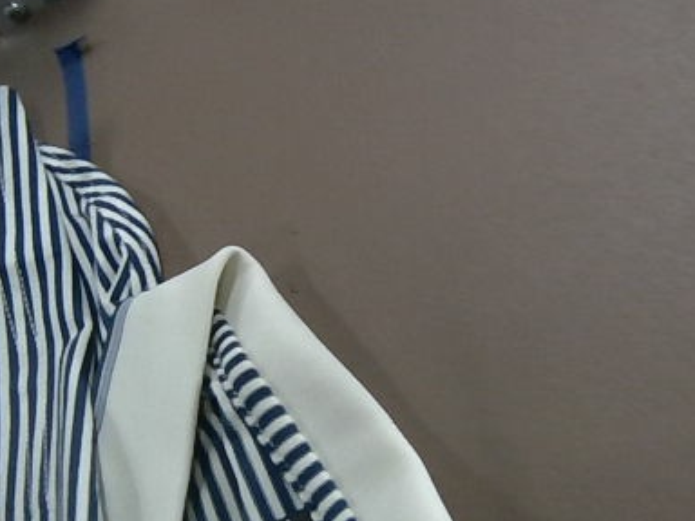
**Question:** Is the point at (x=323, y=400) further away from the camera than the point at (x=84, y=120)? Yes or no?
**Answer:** no

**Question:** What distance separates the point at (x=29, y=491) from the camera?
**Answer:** 230 millimeters

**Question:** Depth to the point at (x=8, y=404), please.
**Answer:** 248 millimeters

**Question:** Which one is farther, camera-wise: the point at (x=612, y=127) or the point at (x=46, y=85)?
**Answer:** the point at (x=46, y=85)

